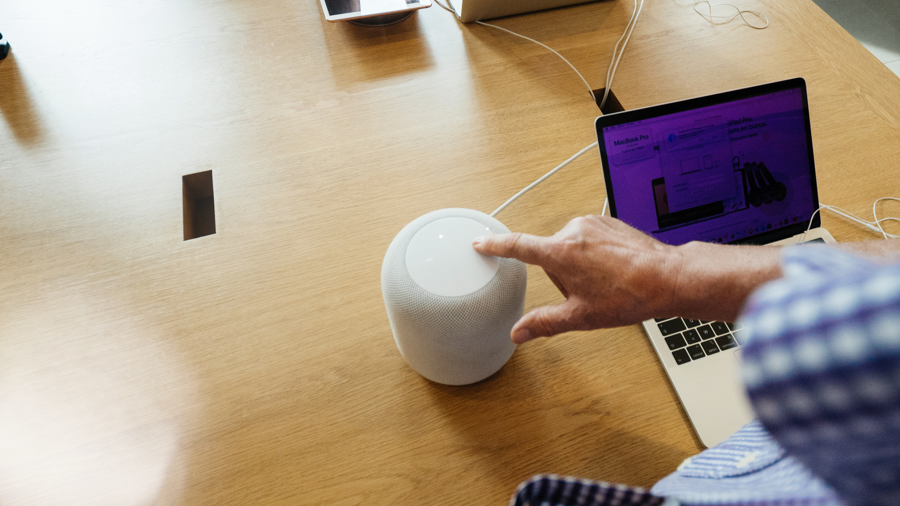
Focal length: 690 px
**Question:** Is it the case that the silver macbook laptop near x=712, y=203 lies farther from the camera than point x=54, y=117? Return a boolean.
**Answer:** false

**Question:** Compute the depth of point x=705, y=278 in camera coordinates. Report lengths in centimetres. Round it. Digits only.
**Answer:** 54

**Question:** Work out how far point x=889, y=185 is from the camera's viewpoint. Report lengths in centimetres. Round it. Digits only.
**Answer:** 78

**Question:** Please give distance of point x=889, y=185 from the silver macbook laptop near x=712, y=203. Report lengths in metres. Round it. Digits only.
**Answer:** 0.25

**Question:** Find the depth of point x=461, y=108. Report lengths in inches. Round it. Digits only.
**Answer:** 32

